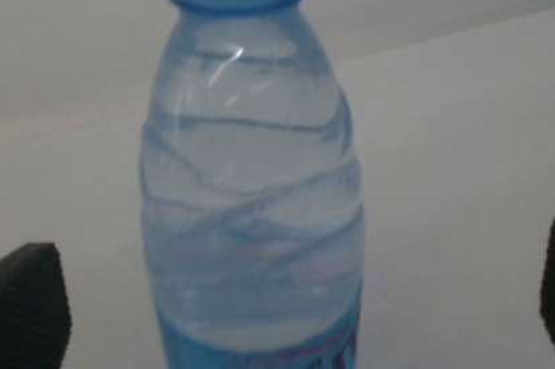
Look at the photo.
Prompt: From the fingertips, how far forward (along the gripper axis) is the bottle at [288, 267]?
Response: Approximately 0.129 m.

